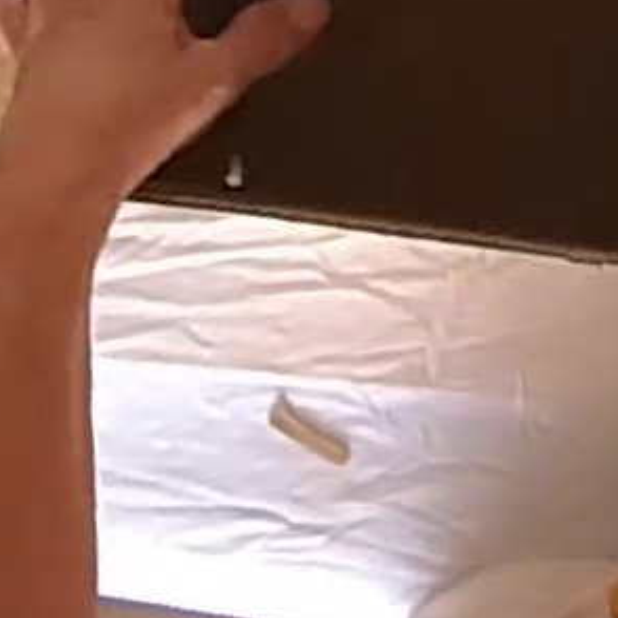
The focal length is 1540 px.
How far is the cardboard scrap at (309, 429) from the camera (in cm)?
68.9
